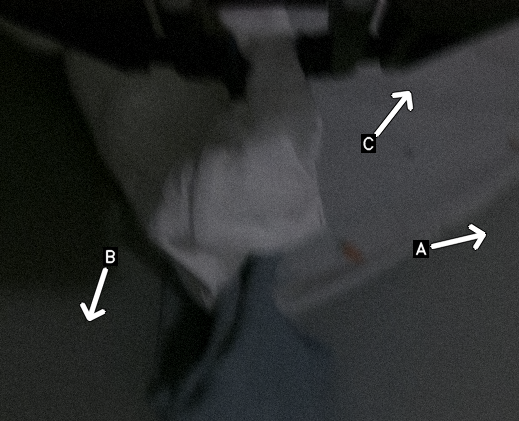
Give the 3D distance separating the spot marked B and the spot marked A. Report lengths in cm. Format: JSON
{"value_cm": 75.0}
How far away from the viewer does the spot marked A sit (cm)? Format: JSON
{"value_cm": 58.3}
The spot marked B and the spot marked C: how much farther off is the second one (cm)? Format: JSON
{"value_cm": 42.1}
